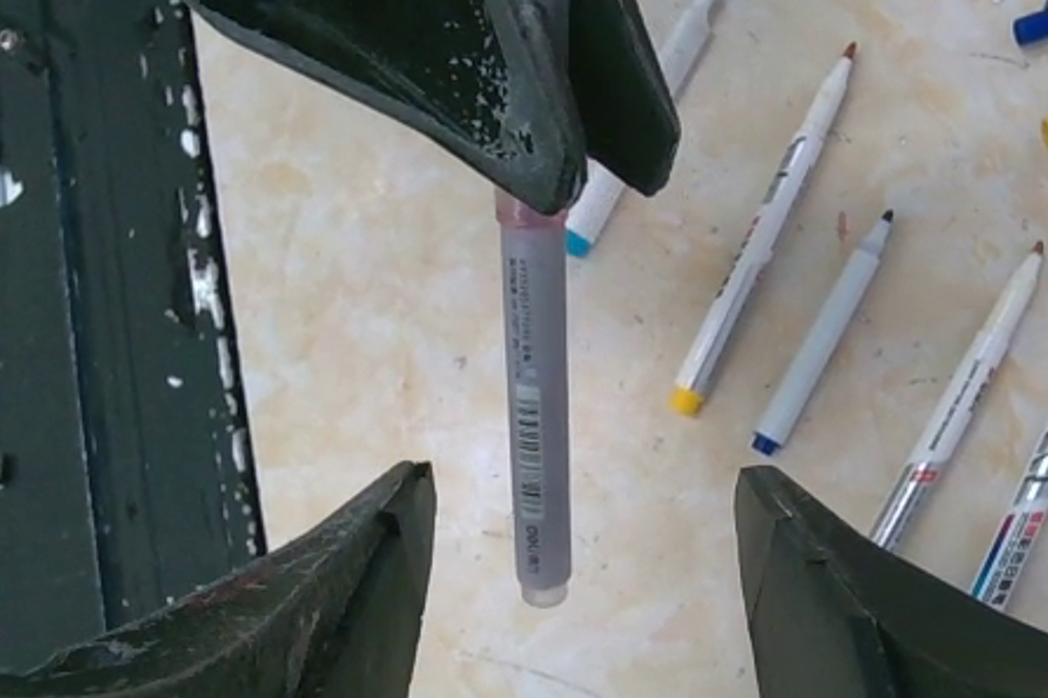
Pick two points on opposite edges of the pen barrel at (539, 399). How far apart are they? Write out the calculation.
Real span ≈ 1.1 cm
Opposite edges: (507, 401), (568, 398)
Span in the image = √((568 - 507)² + (401 - 398)²) = 61 px
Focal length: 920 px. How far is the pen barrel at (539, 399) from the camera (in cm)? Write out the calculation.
Depth = focal length · real span / span in the image = 920 · 1.1 / 61 = 16.6 cm
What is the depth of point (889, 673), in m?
0.075
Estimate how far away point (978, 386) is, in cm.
27.5
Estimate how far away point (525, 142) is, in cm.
13.2
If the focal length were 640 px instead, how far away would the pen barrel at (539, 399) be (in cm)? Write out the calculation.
Depth = focal length · real span / span in the image = 640 · 1.1 / 61 = 11.5 cm
